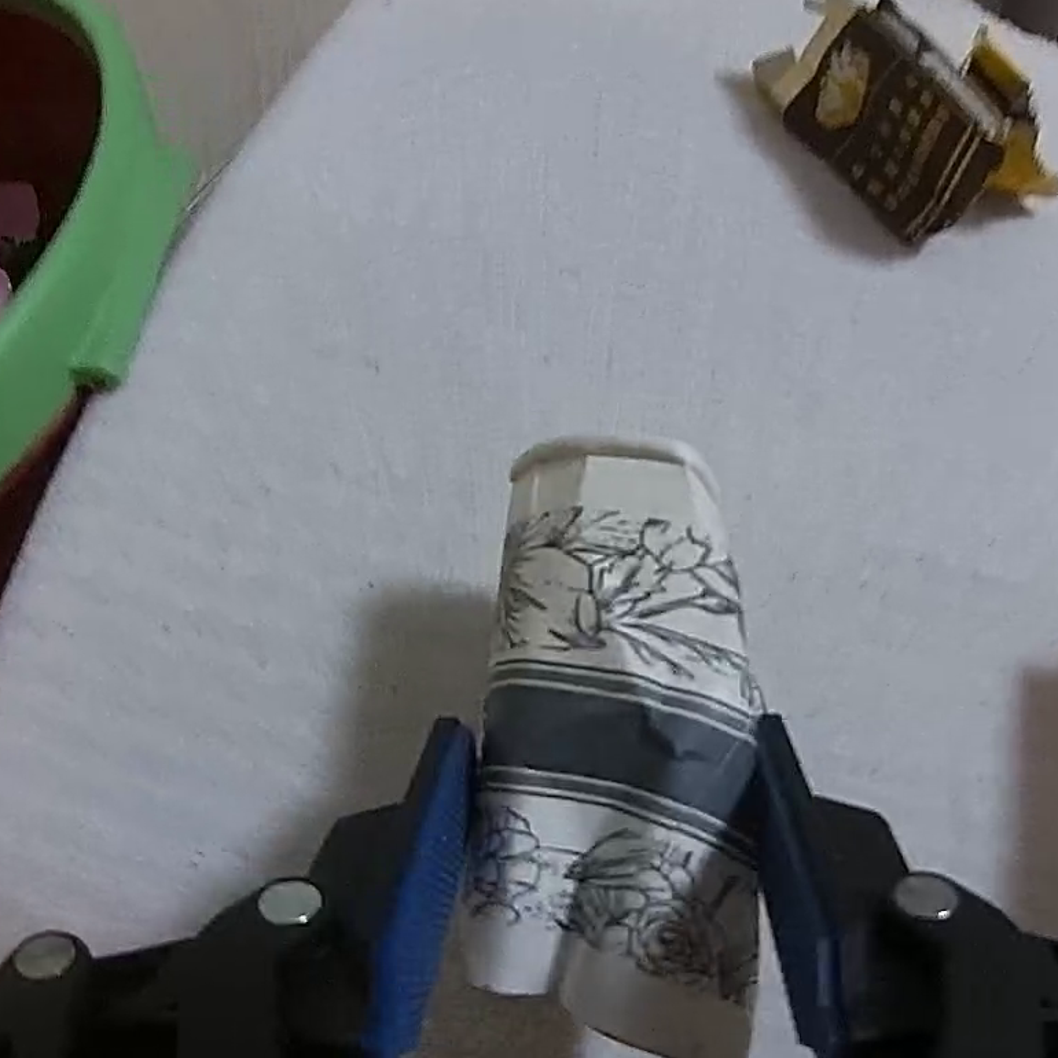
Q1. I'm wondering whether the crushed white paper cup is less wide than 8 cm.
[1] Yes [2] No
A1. 1

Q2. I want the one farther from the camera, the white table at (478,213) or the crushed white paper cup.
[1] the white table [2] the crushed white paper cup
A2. 1

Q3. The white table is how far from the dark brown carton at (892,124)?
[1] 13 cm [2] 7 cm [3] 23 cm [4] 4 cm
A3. 1

